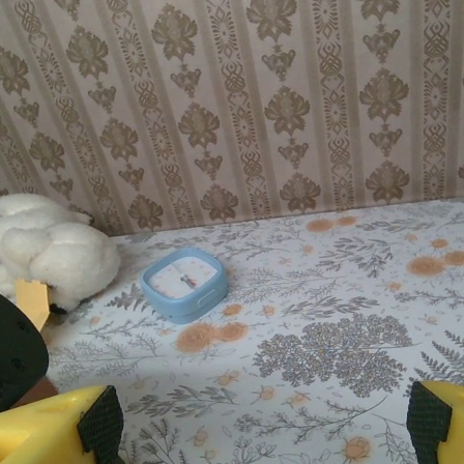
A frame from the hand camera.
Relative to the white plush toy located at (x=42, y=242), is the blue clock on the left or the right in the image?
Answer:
Right.
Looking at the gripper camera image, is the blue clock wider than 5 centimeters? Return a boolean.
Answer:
True
